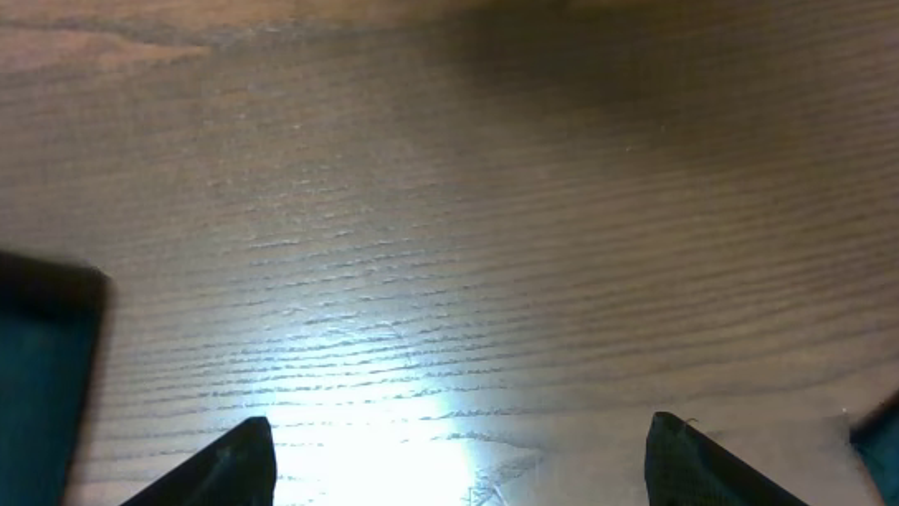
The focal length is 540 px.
How far is the dark fabric at (15, 328) from my fingertips? [cm] Reply in plain English. It measures 21.4 centimetres.
